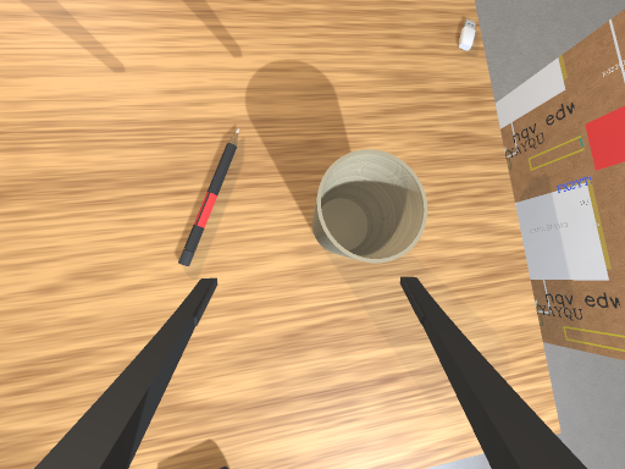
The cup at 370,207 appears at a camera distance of 0.317 m.
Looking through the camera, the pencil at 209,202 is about 0.300 m away.
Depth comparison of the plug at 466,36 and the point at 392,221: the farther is the plug at 466,36.
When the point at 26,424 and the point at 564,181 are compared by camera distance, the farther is the point at 564,181.
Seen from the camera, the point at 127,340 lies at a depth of 0.281 m.
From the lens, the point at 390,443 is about 0.309 m away.
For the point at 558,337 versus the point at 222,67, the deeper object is the point at 558,337.
